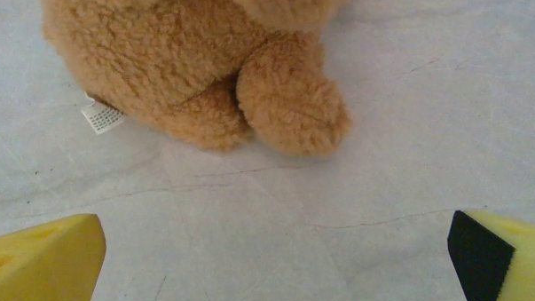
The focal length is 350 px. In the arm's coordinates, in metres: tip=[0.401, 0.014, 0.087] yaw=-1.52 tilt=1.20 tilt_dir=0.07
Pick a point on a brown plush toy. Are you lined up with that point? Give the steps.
Brown plush toy: at (195, 19)
Going straight down, the gripper lands at: (285, 299)
Error right in the image ≈ -0.034 m
Error up in the image ≈ 0.093 m
Image right, in the arm's axes = (cos(yaw), sin(yaw)) = (cos(-1.52), sin(-1.52)) = (0.051, -0.999)
Image up, in the arm's axes = (-sin(yaw), cos(yaw)) = (0.999, 0.051)
Move = error right × image right + error up × image up = -0.034 × (0.051, -0.999) + 0.093 × (0.999, 0.051) = (0.091, 0.039) m
Target = tip + move = (0.401, 0.014) + (0.091, 0.039) = (0.492, 0.053) m
Length of the move = √(0.091² + 0.039²) = 0.099 m
Lined up (within 0.02 m)? 0.099 ≥ 0.02, so no
